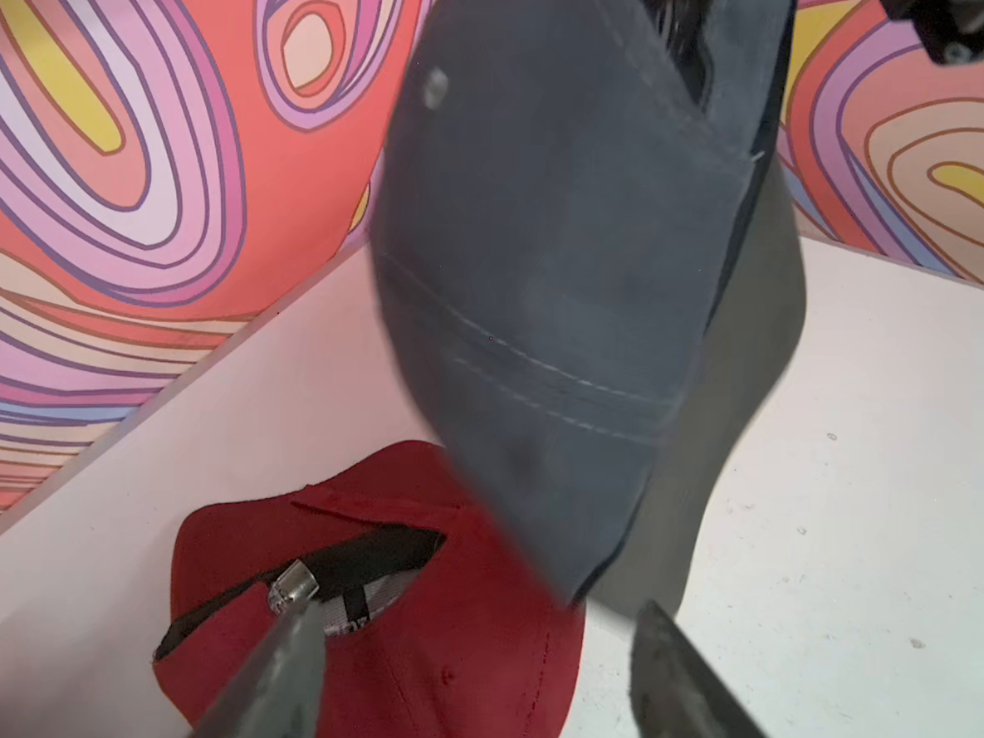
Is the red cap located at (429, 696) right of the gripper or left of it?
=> left
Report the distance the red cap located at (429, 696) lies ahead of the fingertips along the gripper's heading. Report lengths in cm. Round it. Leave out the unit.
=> 10
